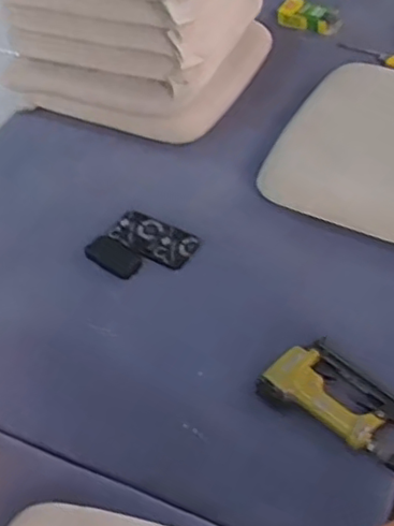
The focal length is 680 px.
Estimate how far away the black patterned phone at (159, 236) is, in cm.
125.4
